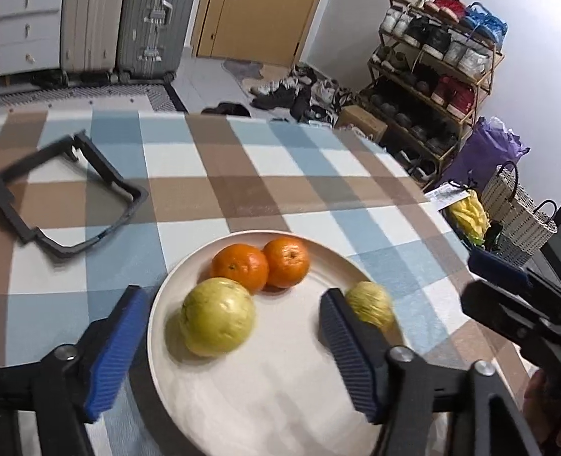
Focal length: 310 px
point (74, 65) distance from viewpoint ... 109.6 cm
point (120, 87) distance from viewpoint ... 127.1 cm
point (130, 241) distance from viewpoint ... 23.5 cm
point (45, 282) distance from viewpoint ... 17.8 cm
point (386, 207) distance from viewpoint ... 41.4 cm
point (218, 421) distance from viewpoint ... 16.3 cm
